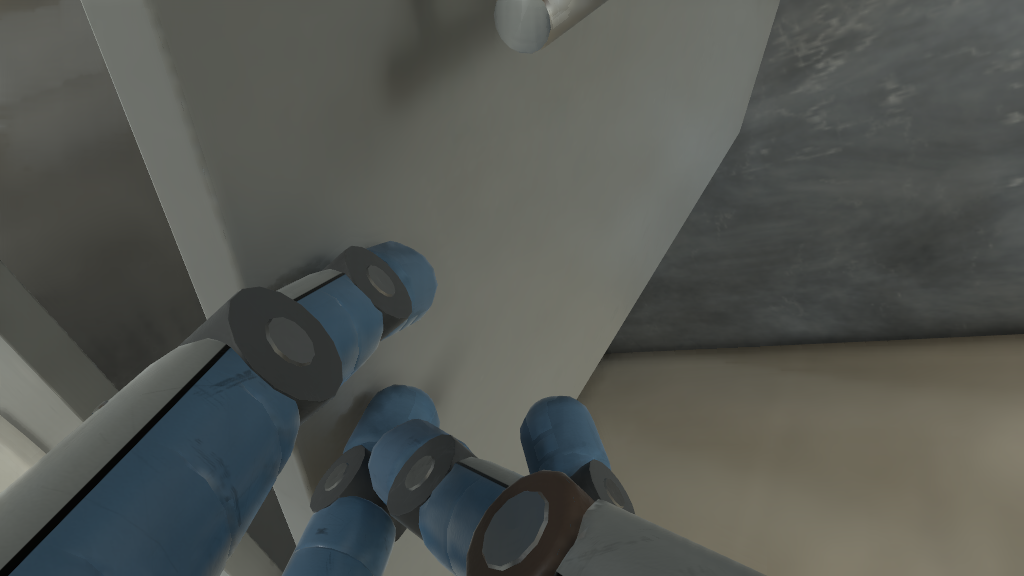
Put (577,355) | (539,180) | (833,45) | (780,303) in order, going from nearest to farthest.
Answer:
(539,180) < (577,355) < (833,45) < (780,303)

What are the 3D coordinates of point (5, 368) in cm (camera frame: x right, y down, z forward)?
(-21.9, 3.5, 28.3)

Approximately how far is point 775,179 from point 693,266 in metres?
0.21

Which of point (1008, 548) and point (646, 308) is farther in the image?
point (646, 308)

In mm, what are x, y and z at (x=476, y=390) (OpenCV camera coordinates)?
(-15, 44, 283)

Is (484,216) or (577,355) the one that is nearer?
(484,216)

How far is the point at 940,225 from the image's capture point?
83.4 centimetres

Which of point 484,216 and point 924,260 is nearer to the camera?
point 484,216

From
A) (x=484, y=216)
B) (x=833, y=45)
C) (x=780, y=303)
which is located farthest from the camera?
(x=780, y=303)

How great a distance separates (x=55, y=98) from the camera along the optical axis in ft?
1.99

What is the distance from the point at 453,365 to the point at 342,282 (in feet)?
0.42

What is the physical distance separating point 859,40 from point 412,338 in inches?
30.01

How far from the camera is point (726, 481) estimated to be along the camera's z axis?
88.6 cm

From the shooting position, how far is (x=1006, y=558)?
2.119ft

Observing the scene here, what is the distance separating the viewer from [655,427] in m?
1.04

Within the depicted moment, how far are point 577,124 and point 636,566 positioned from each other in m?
0.22

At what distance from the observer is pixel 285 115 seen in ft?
0.41

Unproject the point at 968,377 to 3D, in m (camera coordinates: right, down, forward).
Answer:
(0.591, 0.116, 0.846)

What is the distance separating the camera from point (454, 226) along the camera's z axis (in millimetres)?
208

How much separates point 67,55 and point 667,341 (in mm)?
958

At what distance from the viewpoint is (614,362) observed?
1249 mm

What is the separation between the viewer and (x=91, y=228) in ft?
2.03

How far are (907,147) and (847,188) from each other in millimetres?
86
